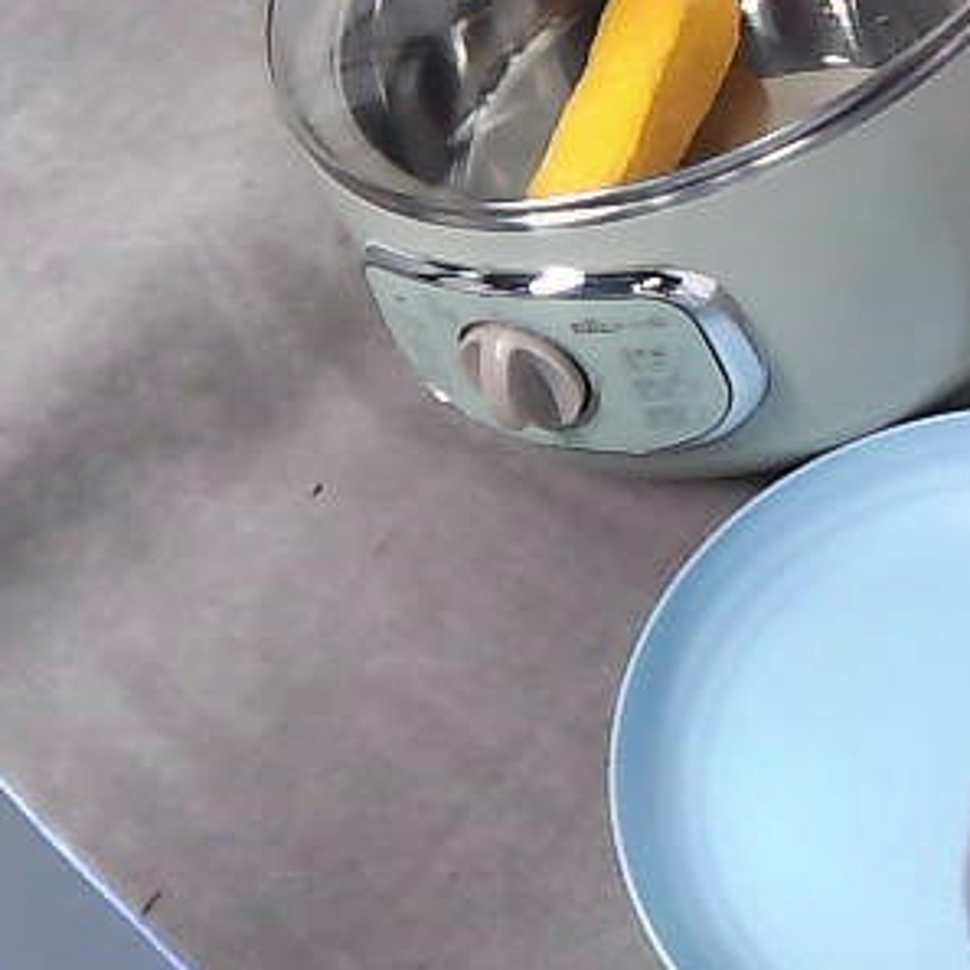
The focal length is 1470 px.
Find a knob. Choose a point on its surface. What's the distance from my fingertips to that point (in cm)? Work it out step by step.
Where the fingertips would meet: pixel (469, 864), depth ≈ 13.4 cm
Knob: pixel (533, 387), depth ≈ 41.2 cm
Ahead = object depth - fingertip depth = 41.2 - 13.4 = 27.8 cm
Right of the fingertips ≈ 1.8 cm
Down from the fingertips ≈ -8.0 cm
Straight-line distance = sqrt(ahead^2 + right^2 + down^2) = sqrt(27.8^2 + 1.8^2 + (-8.0)^2) = 29.0 cm
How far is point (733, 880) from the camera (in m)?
0.398
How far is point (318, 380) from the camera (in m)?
0.570
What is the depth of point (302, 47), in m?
0.464
